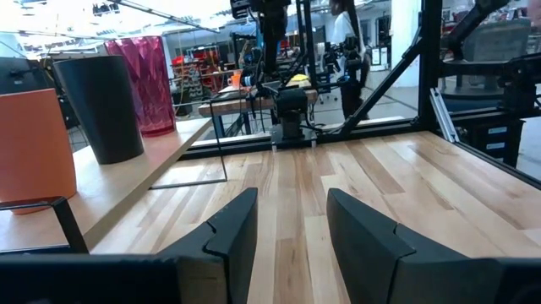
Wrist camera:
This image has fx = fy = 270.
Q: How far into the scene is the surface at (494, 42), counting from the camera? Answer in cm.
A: 267.9
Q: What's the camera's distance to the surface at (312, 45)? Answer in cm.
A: 79.7
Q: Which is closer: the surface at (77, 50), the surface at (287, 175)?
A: surface at (287, 175)
